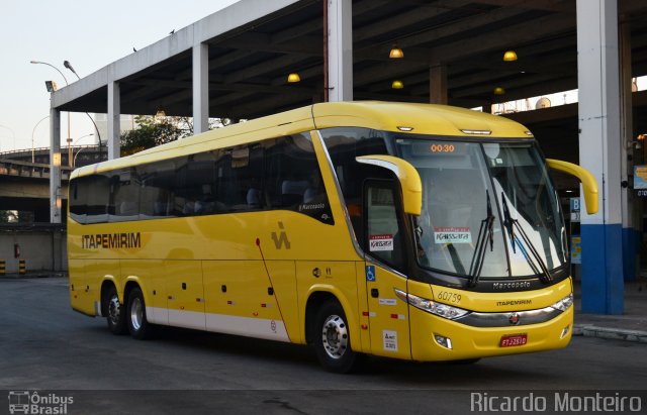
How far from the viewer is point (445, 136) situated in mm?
11727

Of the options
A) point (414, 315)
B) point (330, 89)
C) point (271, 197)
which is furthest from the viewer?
point (330, 89)

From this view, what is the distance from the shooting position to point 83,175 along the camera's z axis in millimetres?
21016

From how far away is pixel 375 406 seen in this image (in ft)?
32.5

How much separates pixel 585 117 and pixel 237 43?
1625 centimetres

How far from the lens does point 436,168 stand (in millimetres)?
11477

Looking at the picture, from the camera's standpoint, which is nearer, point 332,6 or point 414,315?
point 414,315

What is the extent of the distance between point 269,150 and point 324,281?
2.41 metres

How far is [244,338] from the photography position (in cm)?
1828

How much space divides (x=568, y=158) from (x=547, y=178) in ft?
146

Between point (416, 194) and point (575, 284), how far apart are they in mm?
21429

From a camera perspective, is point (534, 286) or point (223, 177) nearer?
point (534, 286)

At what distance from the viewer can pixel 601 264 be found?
20.1 metres

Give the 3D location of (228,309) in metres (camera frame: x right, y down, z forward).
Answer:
(-1.45, 1.57, 15.02)

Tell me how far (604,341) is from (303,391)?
7.43 m

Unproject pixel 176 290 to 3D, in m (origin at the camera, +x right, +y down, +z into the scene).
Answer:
(-2.52, 1.42, 16.77)

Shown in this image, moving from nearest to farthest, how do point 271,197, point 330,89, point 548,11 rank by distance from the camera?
point 271,197, point 330,89, point 548,11

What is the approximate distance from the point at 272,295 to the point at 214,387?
98.0 inches

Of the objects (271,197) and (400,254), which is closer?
(400,254)

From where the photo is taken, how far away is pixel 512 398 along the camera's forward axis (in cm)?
1023

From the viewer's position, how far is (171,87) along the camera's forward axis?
4262 centimetres

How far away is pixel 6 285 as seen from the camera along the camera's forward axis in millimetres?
41625

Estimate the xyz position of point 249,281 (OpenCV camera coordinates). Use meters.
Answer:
(-1.09, 1.09, 14.42)
